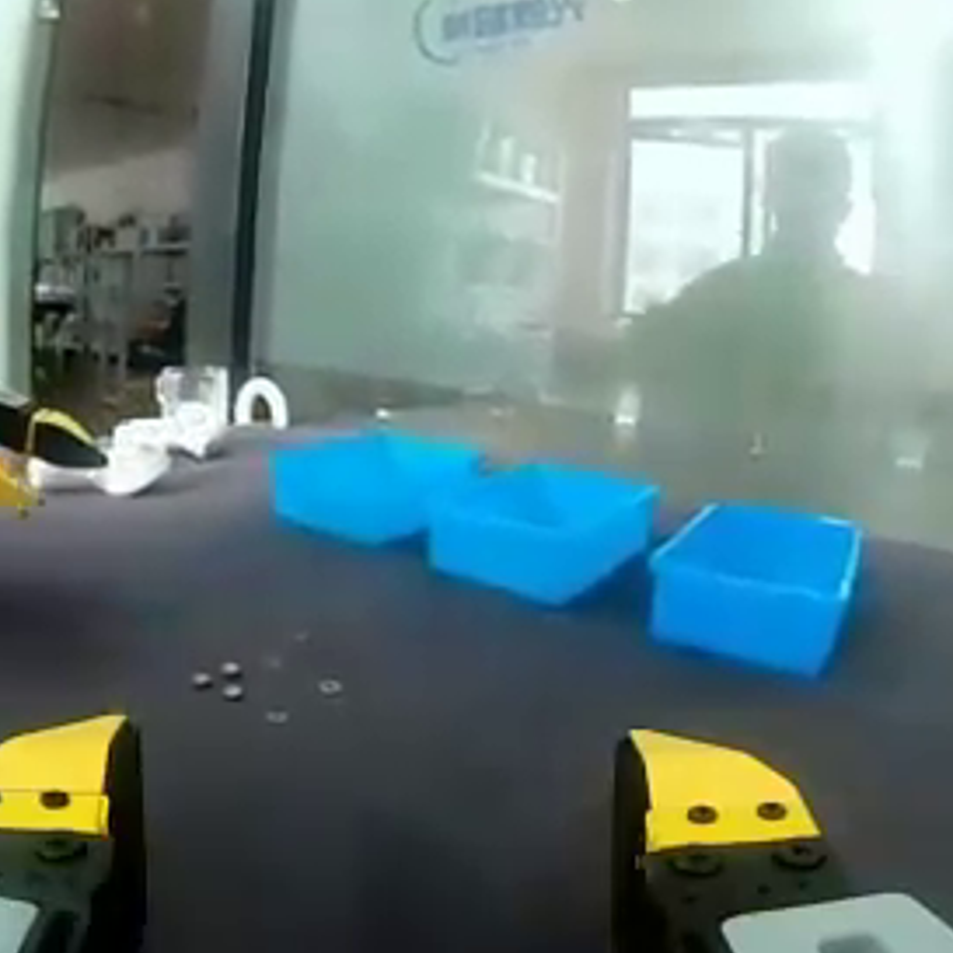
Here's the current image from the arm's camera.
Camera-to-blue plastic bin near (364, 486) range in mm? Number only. 550
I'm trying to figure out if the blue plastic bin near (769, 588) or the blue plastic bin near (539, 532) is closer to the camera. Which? blue plastic bin near (769, 588)
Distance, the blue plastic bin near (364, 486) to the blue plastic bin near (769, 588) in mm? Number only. 300
